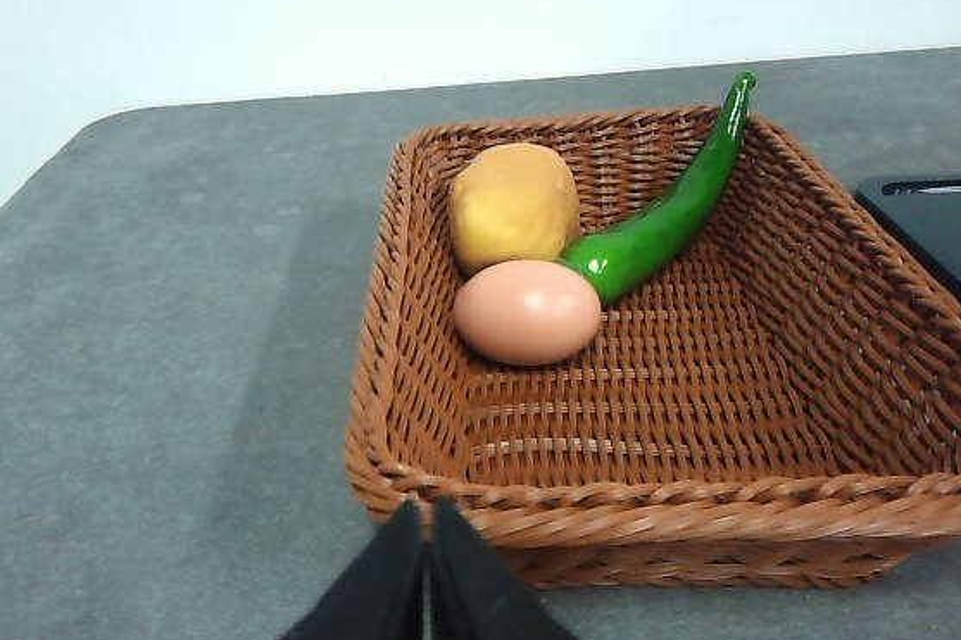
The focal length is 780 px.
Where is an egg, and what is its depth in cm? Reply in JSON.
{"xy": [527, 311], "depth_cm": 30.5}
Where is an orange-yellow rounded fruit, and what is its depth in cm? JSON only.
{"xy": [516, 204], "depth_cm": 34.5}
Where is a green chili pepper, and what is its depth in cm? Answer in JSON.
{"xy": [665, 213], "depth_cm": 37.2}
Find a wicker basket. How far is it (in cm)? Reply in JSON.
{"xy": [658, 514], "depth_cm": 19.3}
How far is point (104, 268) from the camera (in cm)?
44.9
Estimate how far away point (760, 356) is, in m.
0.33
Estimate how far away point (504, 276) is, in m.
0.31
